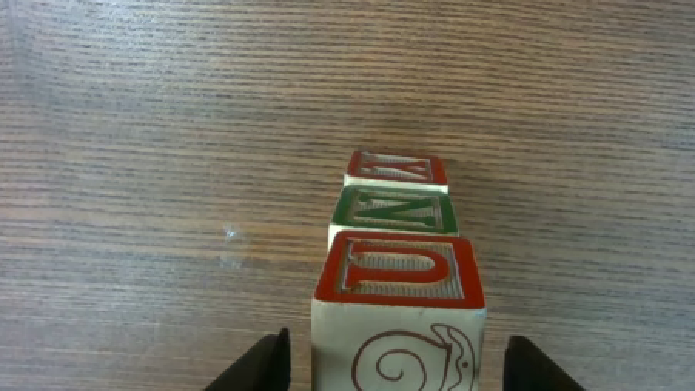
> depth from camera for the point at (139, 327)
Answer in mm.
204
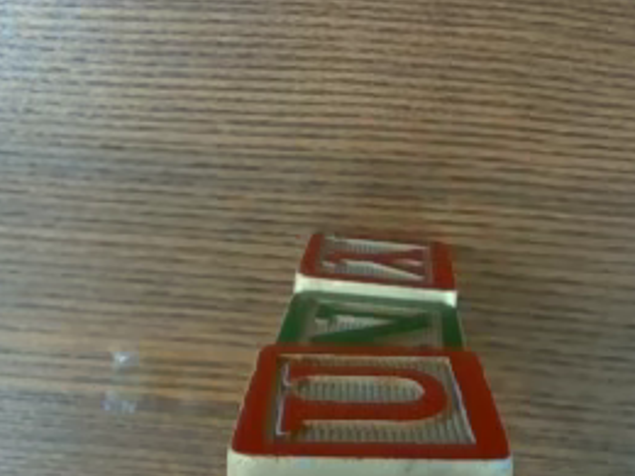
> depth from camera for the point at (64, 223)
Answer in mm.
179
